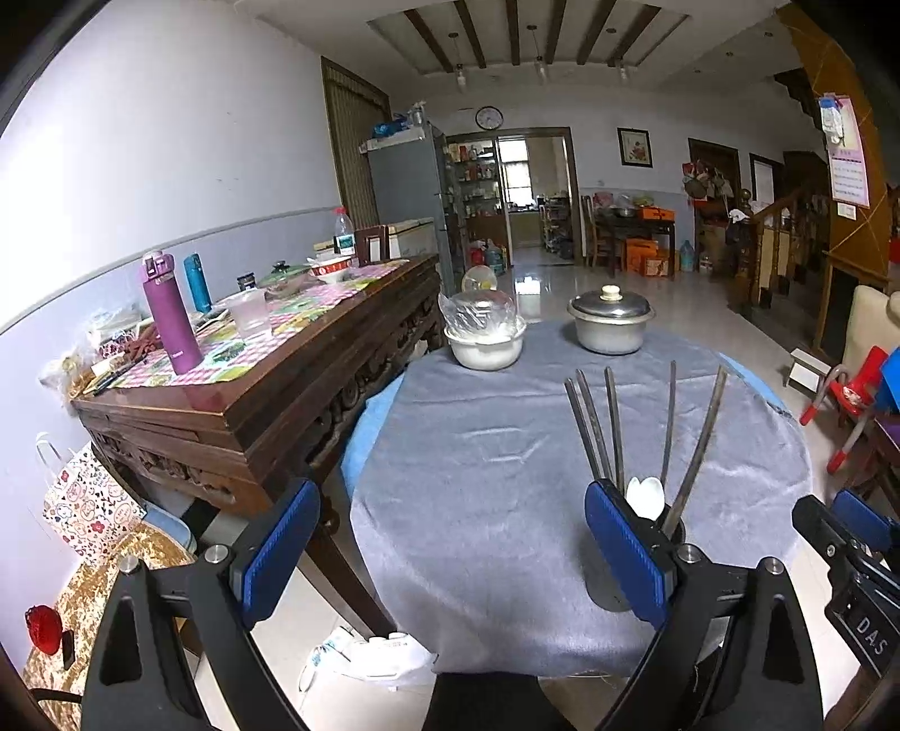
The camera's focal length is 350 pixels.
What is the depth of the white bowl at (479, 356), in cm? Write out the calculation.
Actual size ≈ 15.2 cm
Edge pixels: (452, 351), (522, 345)
Apparent size = √((522 - 452)² + (351 - 345)²) = 70 px
Depth = focal length · actual size / apparent size = 350 · 15.2 / 70 = 76.0 cm
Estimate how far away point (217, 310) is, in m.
0.807
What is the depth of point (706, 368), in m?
0.619
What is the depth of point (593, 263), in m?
4.178
